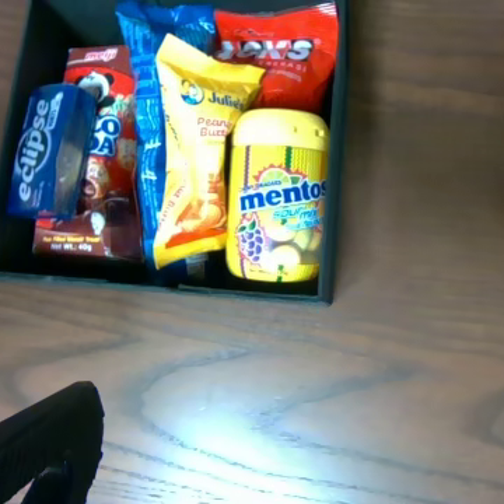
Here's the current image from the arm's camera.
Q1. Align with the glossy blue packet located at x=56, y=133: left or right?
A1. Left for the glossy blue packet located at x=56, y=133.

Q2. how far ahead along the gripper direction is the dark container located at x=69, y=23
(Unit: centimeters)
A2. Something like 26.7 centimeters.

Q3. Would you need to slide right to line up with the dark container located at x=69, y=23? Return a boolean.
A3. False

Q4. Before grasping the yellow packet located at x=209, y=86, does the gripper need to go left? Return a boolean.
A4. True

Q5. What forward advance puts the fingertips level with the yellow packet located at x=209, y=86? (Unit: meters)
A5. Around 0.183 meters forward.

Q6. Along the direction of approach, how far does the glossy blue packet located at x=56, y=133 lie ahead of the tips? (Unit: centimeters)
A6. Approximately 18.7 centimeters.

